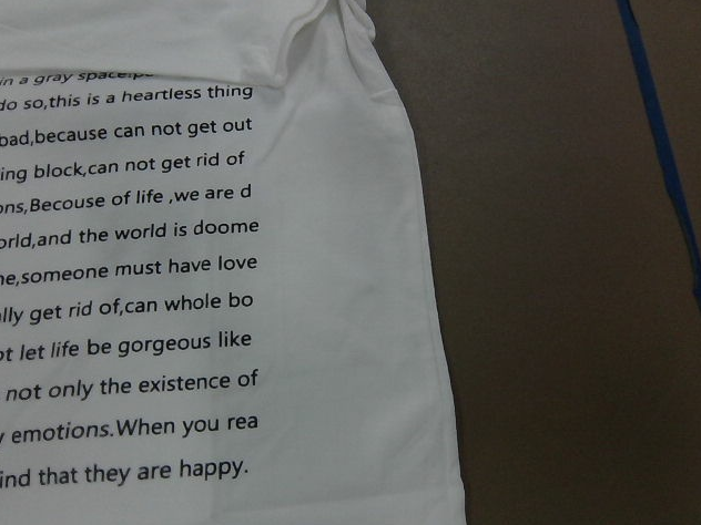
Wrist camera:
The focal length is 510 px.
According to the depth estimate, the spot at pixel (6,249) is 305mm from the camera.
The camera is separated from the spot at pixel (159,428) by 278mm.
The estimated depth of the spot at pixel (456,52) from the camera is 340mm.
